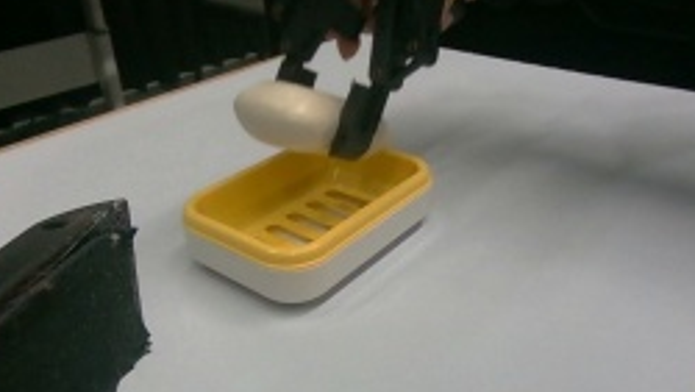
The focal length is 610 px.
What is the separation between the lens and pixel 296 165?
38.4 cm

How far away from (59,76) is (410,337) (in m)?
1.86

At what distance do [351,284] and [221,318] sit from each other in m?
0.07

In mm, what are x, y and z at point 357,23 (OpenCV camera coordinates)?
(6, -98, 344)

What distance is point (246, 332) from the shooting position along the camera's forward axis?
11.44 inches

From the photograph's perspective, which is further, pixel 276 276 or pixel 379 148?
pixel 379 148

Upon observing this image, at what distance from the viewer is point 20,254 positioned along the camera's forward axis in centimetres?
7.7

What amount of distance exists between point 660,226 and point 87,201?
0.37 m

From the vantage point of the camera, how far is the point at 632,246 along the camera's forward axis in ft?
1.12

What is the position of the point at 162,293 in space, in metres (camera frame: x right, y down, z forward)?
(-0.097, 0.051, 0.320)

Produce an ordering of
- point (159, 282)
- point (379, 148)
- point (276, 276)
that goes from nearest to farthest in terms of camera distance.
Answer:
1. point (276, 276)
2. point (159, 282)
3. point (379, 148)

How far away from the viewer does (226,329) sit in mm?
293

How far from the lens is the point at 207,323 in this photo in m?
0.30

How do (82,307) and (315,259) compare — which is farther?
(315,259)

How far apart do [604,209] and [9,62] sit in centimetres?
182.1

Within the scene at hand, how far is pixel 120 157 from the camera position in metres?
0.47

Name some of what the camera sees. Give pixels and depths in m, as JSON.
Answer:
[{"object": "yellow soap dish", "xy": [315, 218], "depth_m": 0.359}]

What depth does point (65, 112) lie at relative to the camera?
2.27 metres
